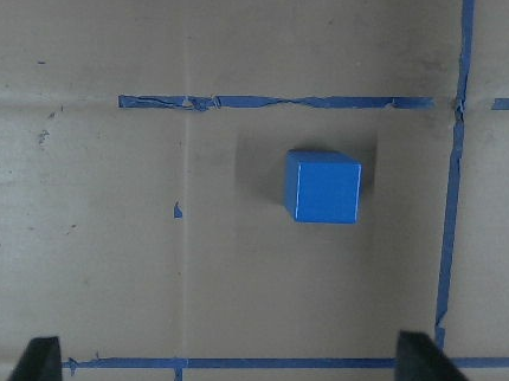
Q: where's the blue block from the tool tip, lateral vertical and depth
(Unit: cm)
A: 9.2 to the right, 0.4 up and 26.3 forward
